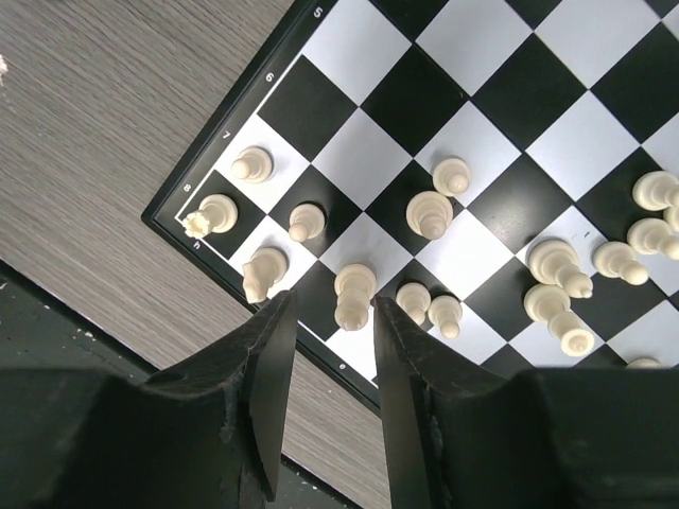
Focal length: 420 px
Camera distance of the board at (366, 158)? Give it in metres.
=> 0.178 metres.
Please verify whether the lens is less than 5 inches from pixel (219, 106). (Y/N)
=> N
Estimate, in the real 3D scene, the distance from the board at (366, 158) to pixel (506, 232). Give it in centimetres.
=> Looks like 6.9 centimetres.
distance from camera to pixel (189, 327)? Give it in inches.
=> It's 9.3 inches away.
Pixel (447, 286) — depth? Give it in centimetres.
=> Approximately 19.2 centimetres.
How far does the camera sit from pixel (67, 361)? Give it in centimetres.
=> Depth: 25.3 centimetres.
